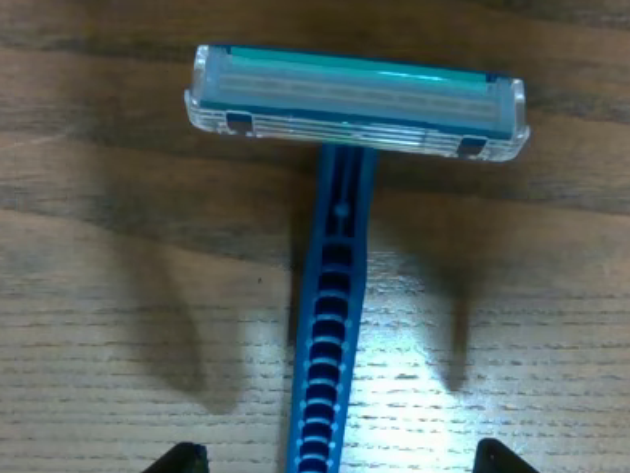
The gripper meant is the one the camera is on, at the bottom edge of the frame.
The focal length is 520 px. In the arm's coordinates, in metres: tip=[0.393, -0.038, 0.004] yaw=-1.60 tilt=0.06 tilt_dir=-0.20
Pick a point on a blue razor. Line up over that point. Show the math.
Blue razor: pixel (326, 315)
Spot straight below the gripper: (320, 446)
Offset right in the image ≈ 0.001 m
Offset up in the image ≈ 0.029 m
Image right, in the arm's axes = (cos(yaw), sin(yaw)) = (cos(-1.60), sin(-1.60)) = (-0.029, -1.000)
Image up, in the arm's axes = (-sin(yaw), cos(yaw)) = (1.000, -0.029)
Move = offset right × image right + offset up × image up = 0.001 × (-0.029, -1.000) + 0.029 × (1.000, -0.029) = (0.029, -0.002) m
New position = tip + move = (0.393, -0.038) + (0.029, -0.002) = (0.422, -0.040) m
Distance to move = √(0.029² + (-0.002)²) = 0.029 m
Lined up before the move (within 0.02 m)? 0.029 ≥ 0.02, so no
